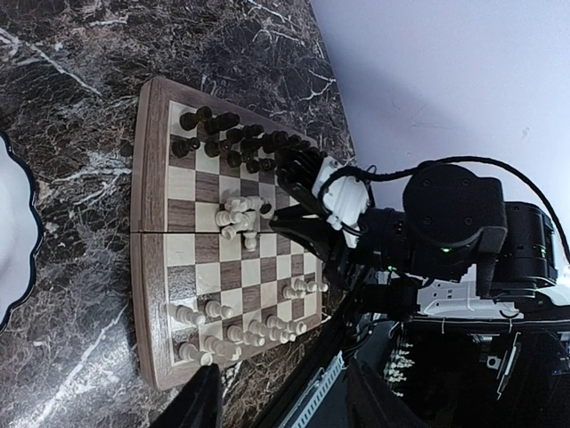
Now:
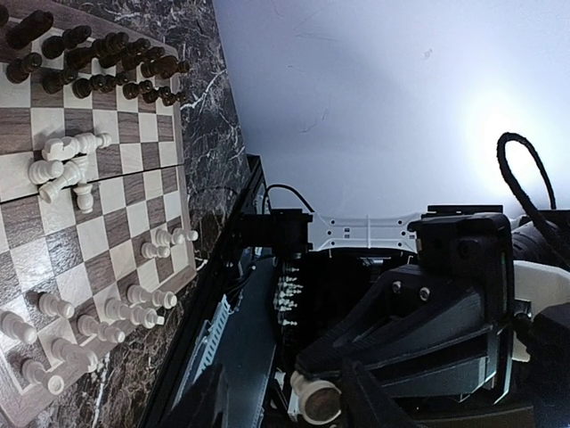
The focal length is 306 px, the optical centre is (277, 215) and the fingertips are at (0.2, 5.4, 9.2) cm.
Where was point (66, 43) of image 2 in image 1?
[246, 135]
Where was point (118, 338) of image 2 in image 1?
[259, 342]
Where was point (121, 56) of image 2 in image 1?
[281, 147]
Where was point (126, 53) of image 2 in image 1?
[285, 145]
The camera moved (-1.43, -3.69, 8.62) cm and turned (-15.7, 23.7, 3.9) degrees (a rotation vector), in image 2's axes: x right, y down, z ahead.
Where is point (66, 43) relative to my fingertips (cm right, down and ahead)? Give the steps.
In image 1: (246, 135)
Lens distortion: too large to triangulate
Estimated depth ≈ 14.6 cm
Right of the camera ≈ -13.9 cm
Down from the camera ≈ -11.4 cm
Offset = (right, down, depth) - fingertips = (-13.9, -11.4, 14.6) - (0.2, 5.4, 9.2) = (-14.1, -16.8, 5.4) cm
If I closed now, would that point be between the fingertips? no
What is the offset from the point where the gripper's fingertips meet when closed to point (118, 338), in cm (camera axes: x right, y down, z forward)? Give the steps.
In image 1: (259, 342)
Lens distortion: too large to triangulate
Estimated depth ≈ 18.3 cm
Right of the camera ≈ -11.2 cm
Down from the camera ≈ 8.6 cm
Offset = (right, down, depth) - fingertips = (-11.2, 8.6, 18.3) - (0.2, 5.4, 9.2) = (-11.4, 3.2, 9.1) cm
If I closed now, would that point be between the fingertips? no
